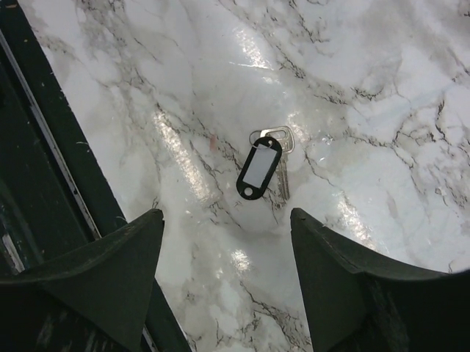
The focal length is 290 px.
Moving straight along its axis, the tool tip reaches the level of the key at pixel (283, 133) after 7.9 cm.
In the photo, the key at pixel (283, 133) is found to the right of the gripper.
